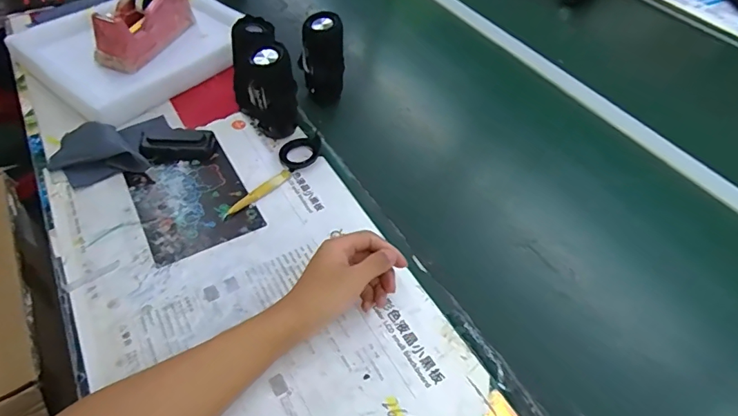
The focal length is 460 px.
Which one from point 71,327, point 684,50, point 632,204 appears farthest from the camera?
point 684,50

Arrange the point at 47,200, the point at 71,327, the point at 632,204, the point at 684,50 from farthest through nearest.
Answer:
1. the point at 684,50
2. the point at 632,204
3. the point at 47,200
4. the point at 71,327

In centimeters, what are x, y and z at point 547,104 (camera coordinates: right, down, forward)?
(39.5, -23.4, 104.9)

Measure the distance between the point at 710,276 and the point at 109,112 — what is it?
1.154 meters

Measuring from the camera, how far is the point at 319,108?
2.669 feet

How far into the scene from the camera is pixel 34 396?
1.648 feet

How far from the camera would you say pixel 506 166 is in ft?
3.708

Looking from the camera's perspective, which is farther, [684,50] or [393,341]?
[684,50]

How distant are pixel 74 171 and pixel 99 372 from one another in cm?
29.8

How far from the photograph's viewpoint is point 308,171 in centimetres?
67.5

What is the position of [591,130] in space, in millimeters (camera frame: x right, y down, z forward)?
(478, -171, 1023)

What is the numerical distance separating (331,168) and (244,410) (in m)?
0.340

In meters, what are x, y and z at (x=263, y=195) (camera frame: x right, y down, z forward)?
(-0.152, -0.019, 0.644)

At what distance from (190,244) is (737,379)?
115.8 centimetres

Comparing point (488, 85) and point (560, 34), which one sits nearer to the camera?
point (488, 85)

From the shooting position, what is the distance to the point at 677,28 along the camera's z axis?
1.203 m

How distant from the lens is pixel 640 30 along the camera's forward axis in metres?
1.230

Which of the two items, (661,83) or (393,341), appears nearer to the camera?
(393,341)

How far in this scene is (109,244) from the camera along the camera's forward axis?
1.847 feet

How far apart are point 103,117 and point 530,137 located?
88.3 centimetres

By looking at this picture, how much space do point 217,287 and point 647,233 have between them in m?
0.872

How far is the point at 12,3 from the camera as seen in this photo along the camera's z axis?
1.083m

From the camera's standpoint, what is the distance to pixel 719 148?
1240 mm
